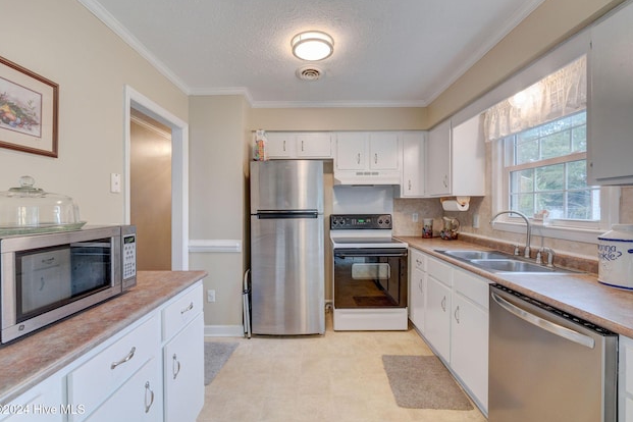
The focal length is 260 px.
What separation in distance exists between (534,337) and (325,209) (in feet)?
7.73

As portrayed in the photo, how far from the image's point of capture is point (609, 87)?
106cm

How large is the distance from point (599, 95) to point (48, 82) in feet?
8.05

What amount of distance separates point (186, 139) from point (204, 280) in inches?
55.8

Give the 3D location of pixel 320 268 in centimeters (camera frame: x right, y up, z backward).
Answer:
(4, -57, -261)

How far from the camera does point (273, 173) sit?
2576 millimetres

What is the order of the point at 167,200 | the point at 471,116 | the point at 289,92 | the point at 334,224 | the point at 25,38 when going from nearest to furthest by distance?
the point at 25,38
the point at 471,116
the point at 289,92
the point at 334,224
the point at 167,200

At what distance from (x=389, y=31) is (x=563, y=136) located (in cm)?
143

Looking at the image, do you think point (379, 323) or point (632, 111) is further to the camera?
point (379, 323)

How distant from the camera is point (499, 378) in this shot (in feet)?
4.57

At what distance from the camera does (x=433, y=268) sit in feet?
7.28

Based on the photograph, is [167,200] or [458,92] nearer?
[458,92]

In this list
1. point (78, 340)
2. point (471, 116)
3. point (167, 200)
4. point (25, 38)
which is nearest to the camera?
point (78, 340)

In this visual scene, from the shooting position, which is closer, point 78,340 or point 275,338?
point 78,340

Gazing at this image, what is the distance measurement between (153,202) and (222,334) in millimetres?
2355

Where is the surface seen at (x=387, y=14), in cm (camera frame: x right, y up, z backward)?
(43, 119, -159)

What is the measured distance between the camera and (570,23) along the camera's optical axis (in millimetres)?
1282

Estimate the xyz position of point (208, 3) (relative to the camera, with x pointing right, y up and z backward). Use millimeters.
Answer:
(-619, 1189, -1510)

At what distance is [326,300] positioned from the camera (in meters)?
3.26

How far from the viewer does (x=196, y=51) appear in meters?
1.99

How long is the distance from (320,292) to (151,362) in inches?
68.1

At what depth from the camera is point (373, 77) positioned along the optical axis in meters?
2.39

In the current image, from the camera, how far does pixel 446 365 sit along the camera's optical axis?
2035 millimetres
